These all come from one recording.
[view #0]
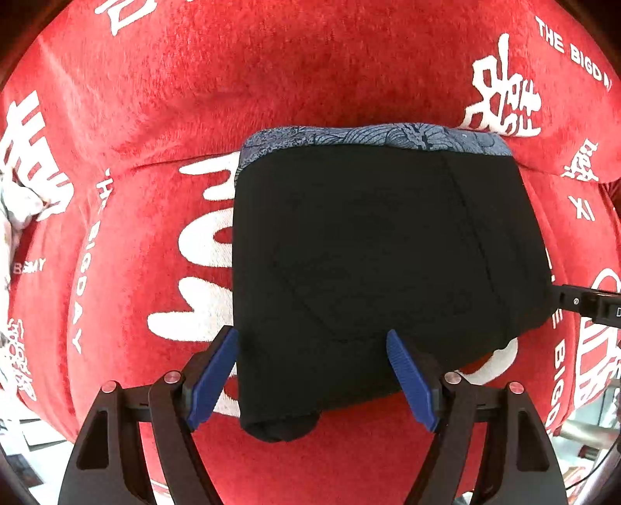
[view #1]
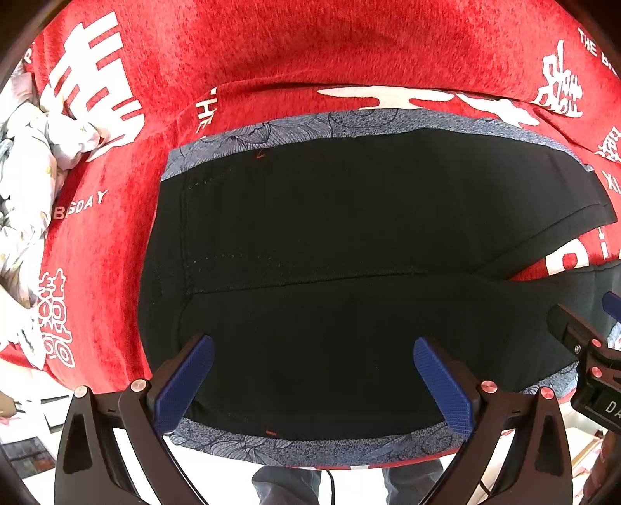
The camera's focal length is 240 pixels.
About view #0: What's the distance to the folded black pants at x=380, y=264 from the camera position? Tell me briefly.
Roughly 5.2 inches from the viewpoint.
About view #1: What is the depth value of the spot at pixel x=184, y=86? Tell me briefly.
10.5 inches.
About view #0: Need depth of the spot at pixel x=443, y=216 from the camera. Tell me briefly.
About 5.7 inches from the camera.
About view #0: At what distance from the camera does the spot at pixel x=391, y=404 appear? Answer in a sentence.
The camera is 6.4 inches from the spot at pixel x=391, y=404.
